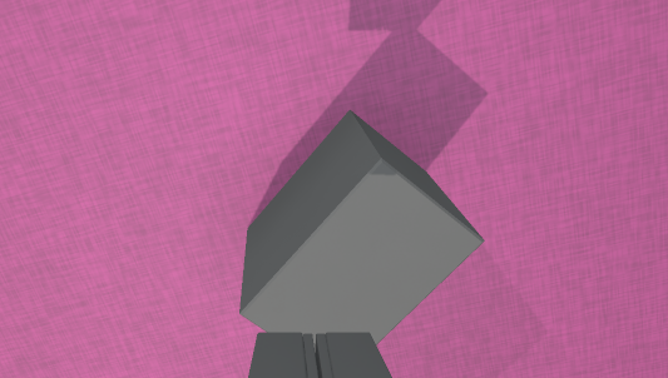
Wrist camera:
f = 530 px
What's the distance to the box seen at <351, 240> from the camera position?
16.8 cm.

Between the box seen at <351, 240> and the surface at <247, 229>, what's the distance?
8.0 cm.

I'd like the distance from the camera to the surface at <595, 105>.
23.5 cm.

What's the z-distance of the surface at <38, 243> from the camera?
22.8 cm.

Depth to the surface at <510, 76>, please.
22.6 cm.

Say the depth of the surface at <613, 229>.
25.8 cm.

I'd like the distance from the camera to the surface at <137, 278>.
24.0 cm.

Distance from the surface at <137, 278> to the surface at <613, 229>?
22.0 cm.

